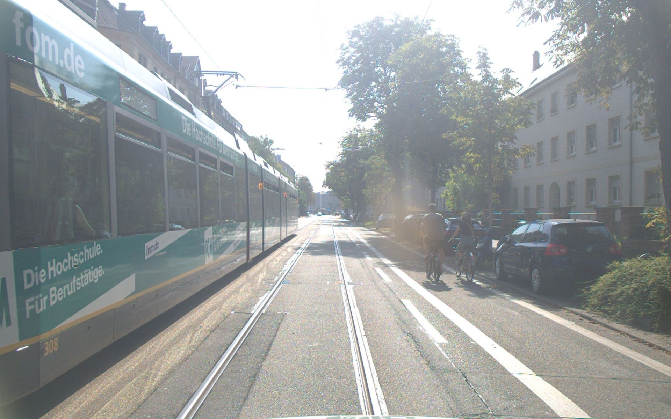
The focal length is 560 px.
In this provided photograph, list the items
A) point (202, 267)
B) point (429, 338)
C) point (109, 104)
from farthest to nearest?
point (202, 267) > point (429, 338) > point (109, 104)

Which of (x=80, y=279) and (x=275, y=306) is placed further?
(x=275, y=306)

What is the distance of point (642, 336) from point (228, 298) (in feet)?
21.7

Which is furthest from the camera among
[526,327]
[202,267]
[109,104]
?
[202,267]

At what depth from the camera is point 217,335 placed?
23.3ft

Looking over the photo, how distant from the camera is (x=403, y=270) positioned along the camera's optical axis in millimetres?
15921

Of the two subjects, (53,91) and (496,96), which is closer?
(53,91)

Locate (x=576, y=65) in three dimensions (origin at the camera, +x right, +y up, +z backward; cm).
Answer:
(536, 305, -1286)

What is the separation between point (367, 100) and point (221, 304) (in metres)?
30.0

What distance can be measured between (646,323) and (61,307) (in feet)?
25.4

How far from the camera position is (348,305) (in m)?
9.64

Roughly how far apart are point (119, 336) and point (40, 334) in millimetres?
1279

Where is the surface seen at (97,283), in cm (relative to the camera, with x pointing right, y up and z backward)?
(-215, -65, -499)

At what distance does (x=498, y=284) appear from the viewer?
13692 millimetres

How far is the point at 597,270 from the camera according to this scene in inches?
439

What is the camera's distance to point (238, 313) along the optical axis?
875 centimetres

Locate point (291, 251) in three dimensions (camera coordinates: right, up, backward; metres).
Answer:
(-1.98, -1.73, -22.58)

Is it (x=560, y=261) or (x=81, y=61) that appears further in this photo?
(x=560, y=261)

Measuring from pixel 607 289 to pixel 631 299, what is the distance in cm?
66

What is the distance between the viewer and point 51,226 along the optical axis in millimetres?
4260

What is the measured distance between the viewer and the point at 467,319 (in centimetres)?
860

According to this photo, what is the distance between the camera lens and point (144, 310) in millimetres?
6222

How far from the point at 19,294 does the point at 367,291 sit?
783cm
